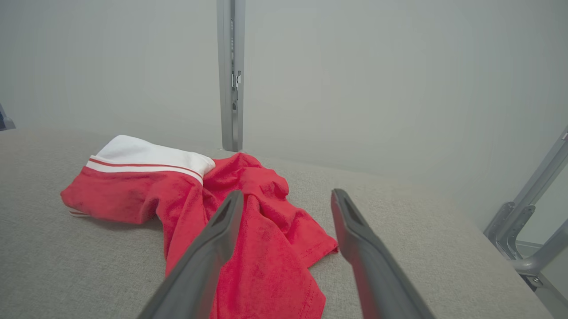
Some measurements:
Input: Along the viewing direction, how far away is the spot at (x=470, y=30)?
1: 35.1 inches 2: 19.3 inches
Output: 2
Input: Is the spot at (x=278, y=204) or the spot at (x=45, y=51) the nearer one?
1: the spot at (x=278, y=204) 2: the spot at (x=45, y=51)
Output: 1
Input: Please tell me the depth of the spot at (x=319, y=194) as seen from the camera.
1: 13.4 inches 2: 4.3 inches 3: 23.6 inches 4: 7.6 inches
Output: 1
Input: I'd like the distance from the camera to the spot at (x=75, y=222).
1: 16.7 inches 2: 9.1 inches
Output: 2
Input: Out of the spot at (x=76, y=39) and the spot at (x=255, y=172), which is closer in?
1: the spot at (x=255, y=172) 2: the spot at (x=76, y=39)
Output: 1
Input: Estimate the distance that separates the spot at (x=76, y=39) and the spot at (x=470, y=30).
1: 109.6 inches 2: 68.7 inches 3: 43.1 inches
Output: 3
Input: How far from the spot at (x=45, y=51) is the spot at (x=319, y=194)?
1: 39.5 inches 2: 110.2 inches 3: 66.0 inches
Output: 1
